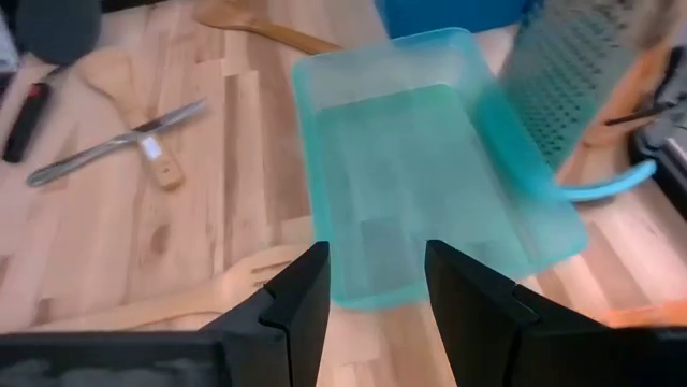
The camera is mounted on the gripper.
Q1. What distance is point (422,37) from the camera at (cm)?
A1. about 36.4 centimeters

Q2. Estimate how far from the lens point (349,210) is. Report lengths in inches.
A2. about 13.4 inches

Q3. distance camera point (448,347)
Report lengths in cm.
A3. about 8.9 centimeters

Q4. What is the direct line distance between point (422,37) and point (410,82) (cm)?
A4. about 5.9 centimeters

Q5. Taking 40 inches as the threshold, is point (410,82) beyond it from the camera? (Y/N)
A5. N

